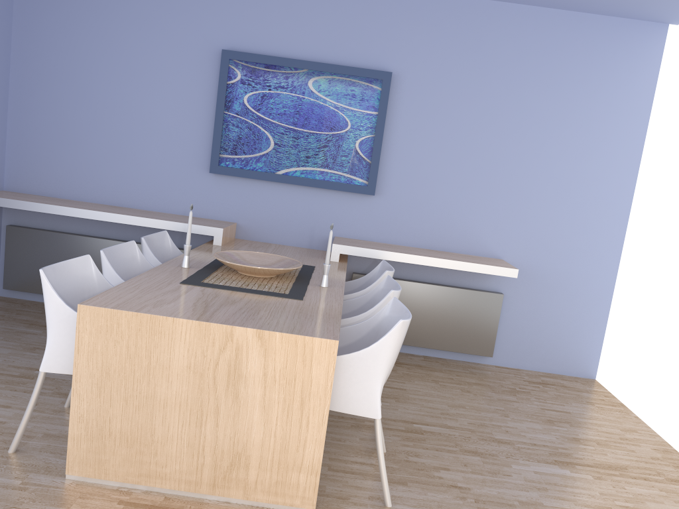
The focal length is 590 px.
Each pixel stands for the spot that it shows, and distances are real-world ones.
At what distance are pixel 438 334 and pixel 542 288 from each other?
0.88 metres

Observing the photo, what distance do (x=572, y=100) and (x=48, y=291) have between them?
3.72m

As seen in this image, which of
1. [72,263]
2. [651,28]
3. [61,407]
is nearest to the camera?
[72,263]

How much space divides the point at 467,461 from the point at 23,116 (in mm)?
3990

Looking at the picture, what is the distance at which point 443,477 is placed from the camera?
9.06ft

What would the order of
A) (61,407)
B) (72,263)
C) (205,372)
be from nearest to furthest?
(205,372)
(72,263)
(61,407)

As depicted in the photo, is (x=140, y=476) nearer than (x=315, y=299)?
Yes

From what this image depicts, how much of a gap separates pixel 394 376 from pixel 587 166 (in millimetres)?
2129

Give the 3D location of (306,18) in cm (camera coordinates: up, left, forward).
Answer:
(172, 24, 430)

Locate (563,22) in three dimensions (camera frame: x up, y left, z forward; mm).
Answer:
(1676, -1624, 4254)

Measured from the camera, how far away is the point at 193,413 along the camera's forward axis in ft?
7.49

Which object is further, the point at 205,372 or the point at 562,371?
the point at 562,371

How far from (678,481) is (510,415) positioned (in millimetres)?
933

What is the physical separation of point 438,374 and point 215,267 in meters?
1.87

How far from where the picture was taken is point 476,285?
4544 mm

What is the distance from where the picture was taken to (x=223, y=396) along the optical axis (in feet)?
7.45

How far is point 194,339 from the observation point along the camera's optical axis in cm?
224

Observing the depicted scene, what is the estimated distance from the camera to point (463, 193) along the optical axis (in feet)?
14.6

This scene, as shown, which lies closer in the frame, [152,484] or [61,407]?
[152,484]

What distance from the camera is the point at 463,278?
454 centimetres

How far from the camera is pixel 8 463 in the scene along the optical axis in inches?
94.1

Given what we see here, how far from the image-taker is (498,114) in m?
4.36

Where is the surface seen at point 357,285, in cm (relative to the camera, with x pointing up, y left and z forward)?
(-21, -12, 400)
